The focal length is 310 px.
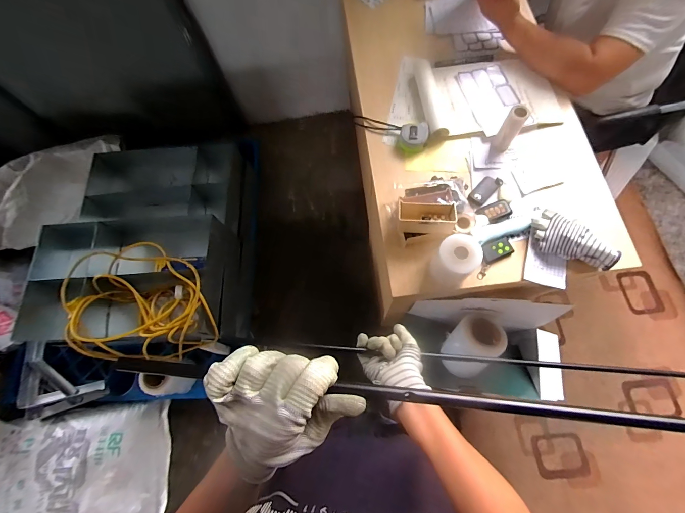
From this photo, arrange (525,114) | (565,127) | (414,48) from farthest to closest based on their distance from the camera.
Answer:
(414,48), (565,127), (525,114)

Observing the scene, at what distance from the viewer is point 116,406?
1173 mm

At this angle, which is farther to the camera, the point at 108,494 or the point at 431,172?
the point at 108,494

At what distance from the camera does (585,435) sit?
112.0cm

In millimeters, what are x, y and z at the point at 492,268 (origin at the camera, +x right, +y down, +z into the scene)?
(305, 25, 634)

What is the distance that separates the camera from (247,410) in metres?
0.22

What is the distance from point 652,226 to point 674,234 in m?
0.13

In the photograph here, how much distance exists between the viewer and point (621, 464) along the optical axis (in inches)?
42.62

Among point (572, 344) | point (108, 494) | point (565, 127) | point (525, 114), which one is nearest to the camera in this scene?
point (525, 114)

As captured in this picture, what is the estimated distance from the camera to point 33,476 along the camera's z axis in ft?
3.40

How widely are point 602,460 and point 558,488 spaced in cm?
18.3

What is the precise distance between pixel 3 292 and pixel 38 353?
249mm

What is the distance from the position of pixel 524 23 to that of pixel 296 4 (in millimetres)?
953

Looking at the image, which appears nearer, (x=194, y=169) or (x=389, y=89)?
(x=389, y=89)

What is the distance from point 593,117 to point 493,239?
2.286 feet

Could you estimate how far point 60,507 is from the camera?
1020 millimetres

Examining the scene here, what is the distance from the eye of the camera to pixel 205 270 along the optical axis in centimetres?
93.8

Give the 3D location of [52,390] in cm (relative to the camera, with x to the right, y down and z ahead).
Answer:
(-107.9, 49.9, 116.0)

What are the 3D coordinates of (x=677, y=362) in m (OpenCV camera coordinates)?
(1.306, 0.412, 1.214)

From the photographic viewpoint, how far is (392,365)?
0.44 m

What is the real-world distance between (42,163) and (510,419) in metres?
2.00

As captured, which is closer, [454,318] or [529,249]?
[529,249]

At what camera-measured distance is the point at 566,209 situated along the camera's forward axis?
65.0cm
